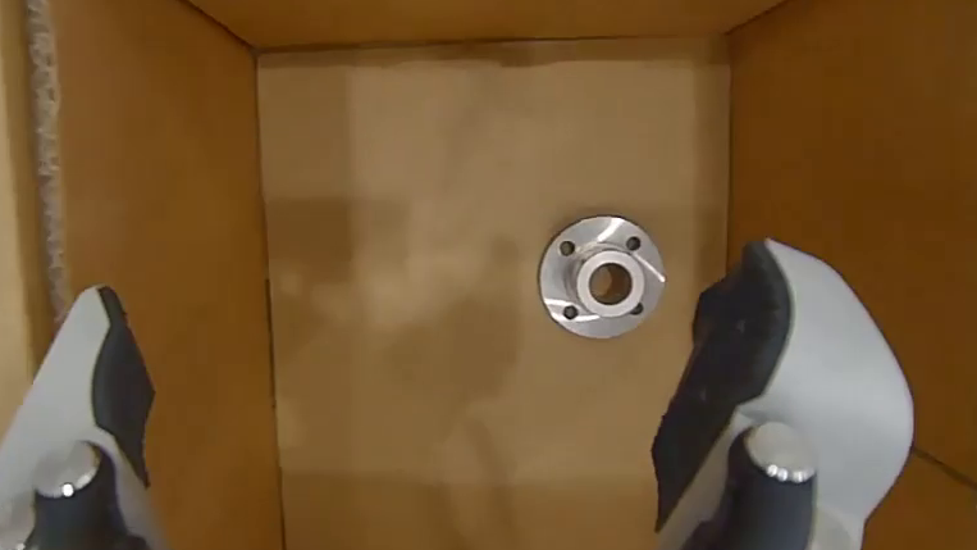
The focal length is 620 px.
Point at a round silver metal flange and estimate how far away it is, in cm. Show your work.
Pixel: (603, 266)
Edge pixels: (549, 311), (652, 242)
Size in the image = sqrt((652 - 549)**2 + (311 - 242)**2) = 124 px
Real size ~ 5.6 cm
Distance from the camera = focal length * real size / size in the image = 620 * 5.6 / 124 = 28.0 cm
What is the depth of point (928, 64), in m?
0.153
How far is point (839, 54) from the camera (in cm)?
19.1
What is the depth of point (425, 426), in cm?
30.0
